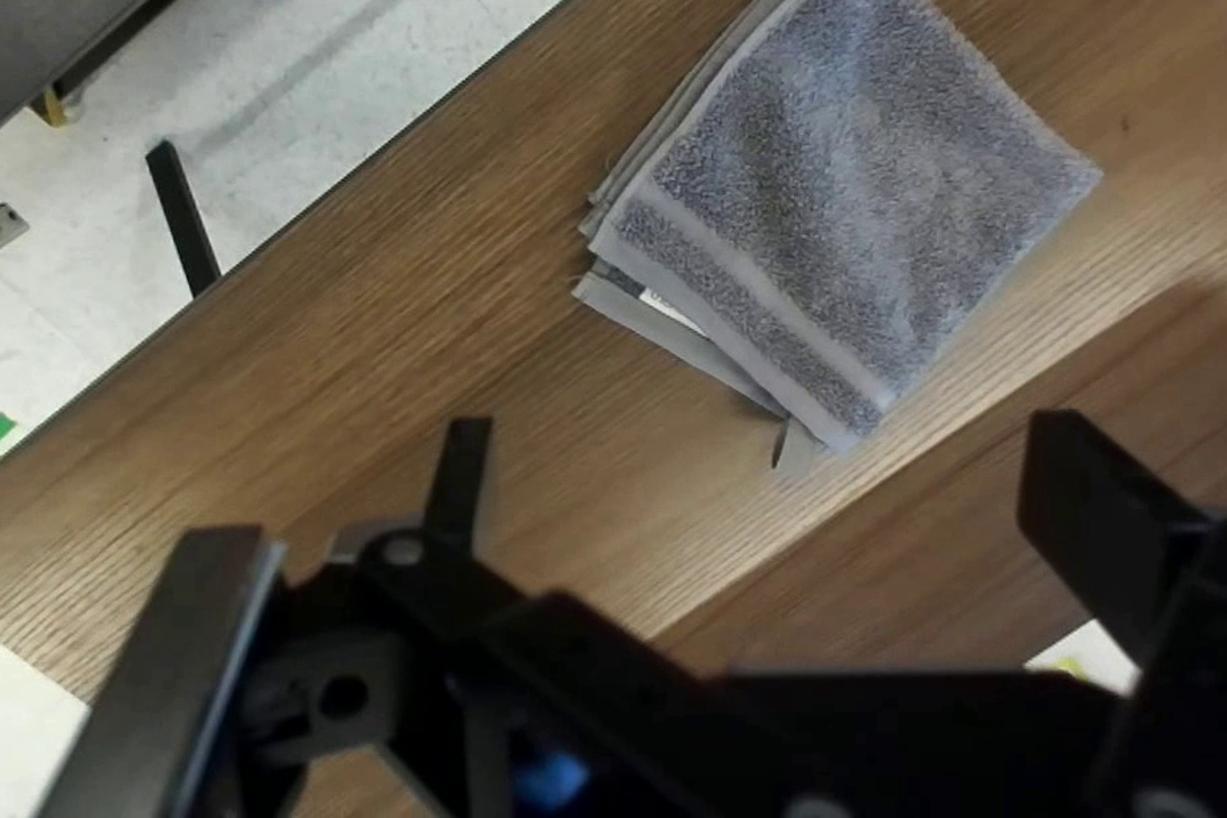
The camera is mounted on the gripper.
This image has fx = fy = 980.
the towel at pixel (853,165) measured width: 18.4 centimeters.
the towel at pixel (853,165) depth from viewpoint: 42.8 centimeters.
